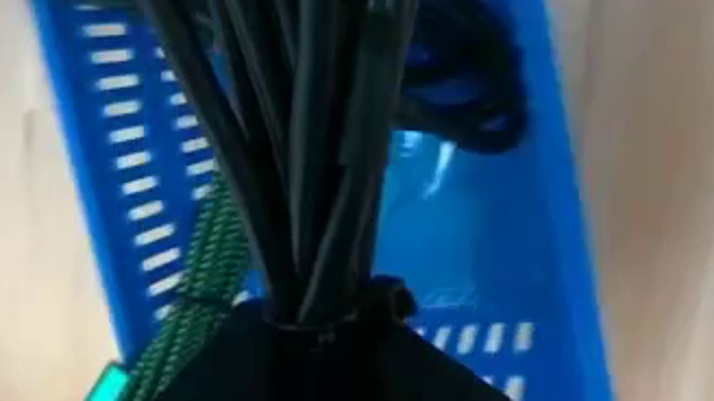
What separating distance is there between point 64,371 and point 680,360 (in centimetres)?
21.1

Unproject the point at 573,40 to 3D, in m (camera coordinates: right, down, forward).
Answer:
(0.052, -0.039, 0.181)

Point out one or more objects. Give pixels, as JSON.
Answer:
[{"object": "green-and-black cord", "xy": [186, 308]}, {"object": "black cord", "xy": [312, 262]}]

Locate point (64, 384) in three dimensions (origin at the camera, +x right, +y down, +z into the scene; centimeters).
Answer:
(-11.6, 7.3, 26.5)

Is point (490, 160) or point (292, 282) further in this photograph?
point (490, 160)

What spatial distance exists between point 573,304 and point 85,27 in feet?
0.423

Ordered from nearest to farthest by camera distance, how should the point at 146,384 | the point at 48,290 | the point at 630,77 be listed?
the point at 146,384, the point at 630,77, the point at 48,290

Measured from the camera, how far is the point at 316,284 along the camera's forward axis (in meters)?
0.092

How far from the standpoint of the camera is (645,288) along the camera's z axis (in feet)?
0.614

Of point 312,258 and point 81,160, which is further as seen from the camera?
point 81,160

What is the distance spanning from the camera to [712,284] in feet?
0.597

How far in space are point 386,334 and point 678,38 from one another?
119 mm

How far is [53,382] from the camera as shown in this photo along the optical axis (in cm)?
26.7

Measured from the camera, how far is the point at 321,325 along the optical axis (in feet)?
0.302

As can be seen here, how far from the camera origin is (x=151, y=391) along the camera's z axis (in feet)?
0.522

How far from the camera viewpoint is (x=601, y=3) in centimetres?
17.8

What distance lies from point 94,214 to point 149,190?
19mm

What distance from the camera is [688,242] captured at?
0.182 metres
